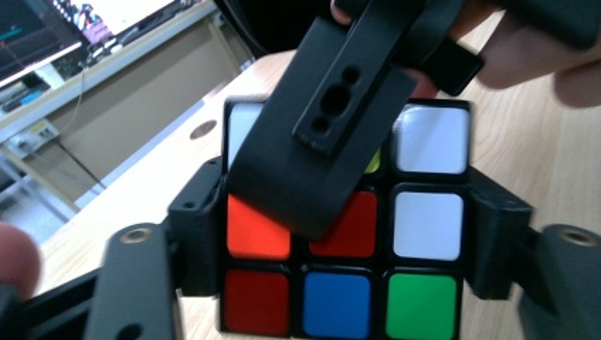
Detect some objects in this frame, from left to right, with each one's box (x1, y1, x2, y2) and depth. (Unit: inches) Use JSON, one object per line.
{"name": "computer monitor", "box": [0, 0, 82, 88], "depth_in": 58.9}
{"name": "white power strip", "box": [4, 119, 60, 159], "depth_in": 48.1}

